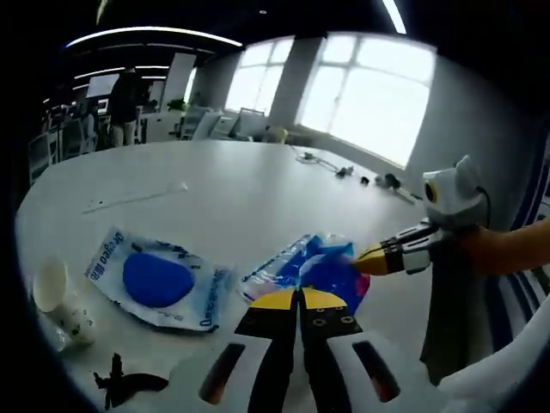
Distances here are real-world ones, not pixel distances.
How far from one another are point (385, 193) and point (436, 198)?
0.86 meters

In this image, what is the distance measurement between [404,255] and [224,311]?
20.3 cm

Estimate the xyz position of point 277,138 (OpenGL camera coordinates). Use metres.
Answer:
(-0.189, 0.873, -2.026)

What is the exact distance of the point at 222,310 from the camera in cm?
17.1

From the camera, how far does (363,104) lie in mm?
1925

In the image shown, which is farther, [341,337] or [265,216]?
[265,216]

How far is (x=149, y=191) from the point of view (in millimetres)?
334

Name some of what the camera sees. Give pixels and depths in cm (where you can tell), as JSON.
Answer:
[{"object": "white table", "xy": [232, 189], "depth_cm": 46.0}, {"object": "crinkled blue plastic bag", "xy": [320, 268], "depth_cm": 18.4}, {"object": "paper cup", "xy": [51, 286]}]

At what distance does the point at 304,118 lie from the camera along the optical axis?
2.52m

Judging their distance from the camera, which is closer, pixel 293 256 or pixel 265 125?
pixel 293 256

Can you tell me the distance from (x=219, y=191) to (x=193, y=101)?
584.5 centimetres

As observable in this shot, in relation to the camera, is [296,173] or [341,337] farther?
[296,173]

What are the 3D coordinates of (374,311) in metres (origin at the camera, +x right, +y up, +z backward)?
(0.126, -0.154, -0.232)

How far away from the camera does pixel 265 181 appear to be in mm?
573

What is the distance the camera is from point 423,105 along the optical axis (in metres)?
1.42

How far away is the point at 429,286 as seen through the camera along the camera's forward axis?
308 millimetres

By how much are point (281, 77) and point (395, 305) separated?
3401 millimetres

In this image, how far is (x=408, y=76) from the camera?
1400mm
